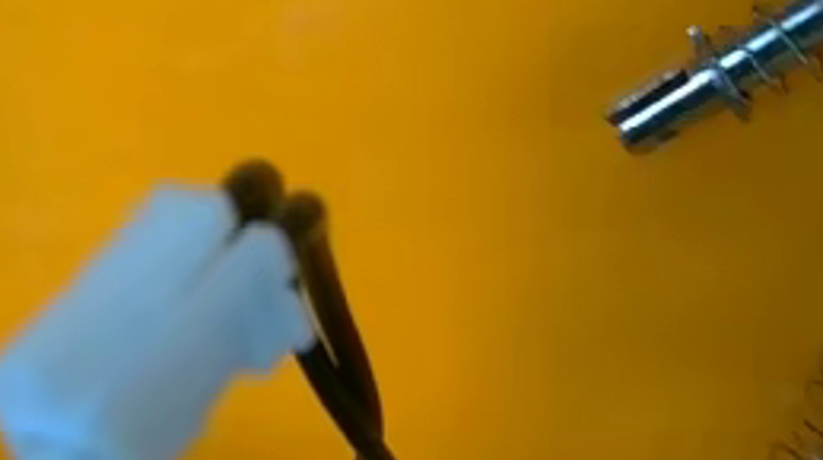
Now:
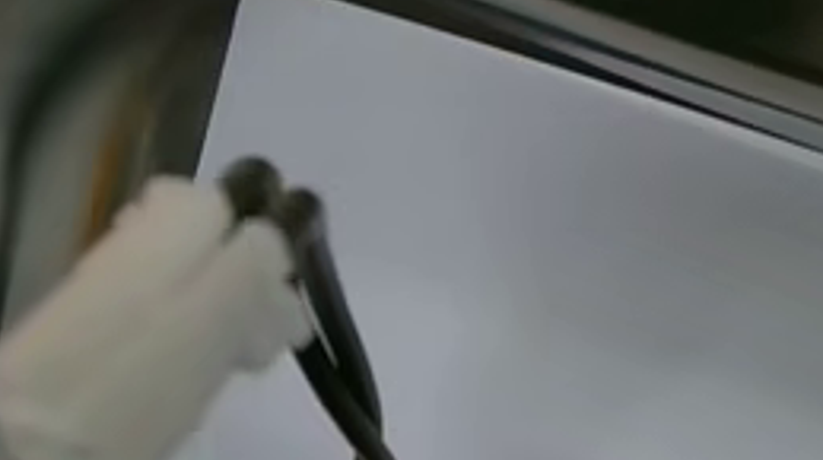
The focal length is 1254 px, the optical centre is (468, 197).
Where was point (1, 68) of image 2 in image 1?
out of view
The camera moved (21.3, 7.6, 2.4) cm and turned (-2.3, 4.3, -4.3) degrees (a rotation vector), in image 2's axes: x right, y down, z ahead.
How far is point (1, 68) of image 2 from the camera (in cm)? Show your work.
Match in image 1: out of view, so can't triangulate
Depth by eye ≈ 9.2 cm
